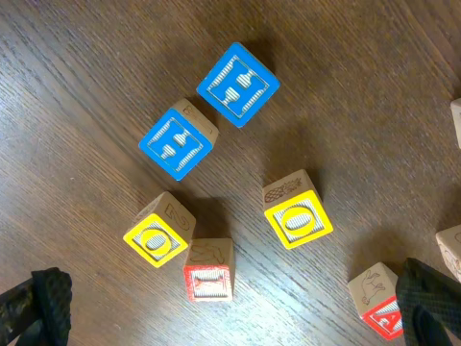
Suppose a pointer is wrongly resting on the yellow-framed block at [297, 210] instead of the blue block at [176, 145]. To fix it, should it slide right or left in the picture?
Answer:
Left
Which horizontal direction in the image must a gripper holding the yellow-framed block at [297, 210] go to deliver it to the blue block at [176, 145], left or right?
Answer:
Left
